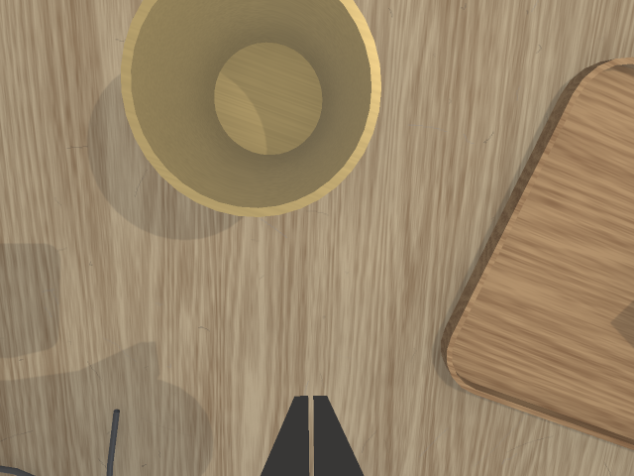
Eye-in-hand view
the point at (504, 62) from fingertips, gripper axes	right by 91 mm, then up by 78 mm, then forward by 147 mm
the cup distance from fingertips	155 mm
the point at (466, 278) observed depth	241 mm
the point at (120, 291) left-right relation to gripper	left
